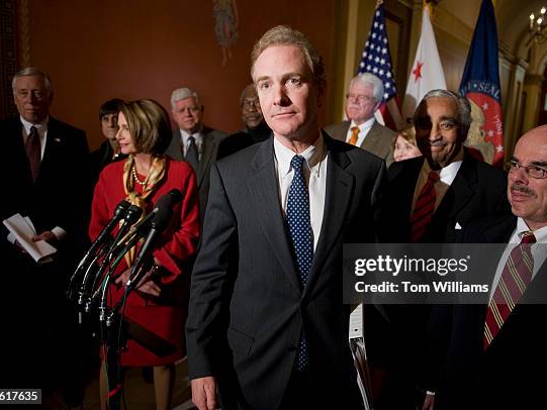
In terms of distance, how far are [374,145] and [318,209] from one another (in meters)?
2.03

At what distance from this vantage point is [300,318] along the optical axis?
1.31 meters

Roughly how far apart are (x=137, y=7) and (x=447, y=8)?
19.5 ft

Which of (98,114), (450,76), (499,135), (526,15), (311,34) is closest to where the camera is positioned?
(98,114)

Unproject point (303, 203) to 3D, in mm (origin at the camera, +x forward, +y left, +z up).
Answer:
(1328, -99, 5)

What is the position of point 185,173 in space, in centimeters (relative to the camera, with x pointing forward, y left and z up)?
(218, 46, 17)

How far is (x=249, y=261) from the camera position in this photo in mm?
1359

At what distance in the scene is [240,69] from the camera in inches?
198

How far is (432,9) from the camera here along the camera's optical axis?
21.1 ft

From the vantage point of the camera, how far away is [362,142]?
3.26m

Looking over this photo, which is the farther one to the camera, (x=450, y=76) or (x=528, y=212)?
(x=450, y=76)

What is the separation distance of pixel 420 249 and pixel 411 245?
52 millimetres

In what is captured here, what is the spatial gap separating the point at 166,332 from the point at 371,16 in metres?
5.07

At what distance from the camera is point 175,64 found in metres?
4.30

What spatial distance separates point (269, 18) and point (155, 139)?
3757 mm

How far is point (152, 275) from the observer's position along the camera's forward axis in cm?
207

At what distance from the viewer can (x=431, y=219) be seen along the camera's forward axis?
1924mm

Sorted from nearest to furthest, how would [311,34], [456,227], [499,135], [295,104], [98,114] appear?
[295,104] → [456,227] → [98,114] → [499,135] → [311,34]

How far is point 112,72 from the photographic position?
12.2 ft

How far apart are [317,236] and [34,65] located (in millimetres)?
2913

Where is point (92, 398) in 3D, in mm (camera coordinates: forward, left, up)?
(2795, 1216, -1303)

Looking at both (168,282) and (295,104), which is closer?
(295,104)

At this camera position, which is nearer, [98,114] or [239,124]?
[98,114]
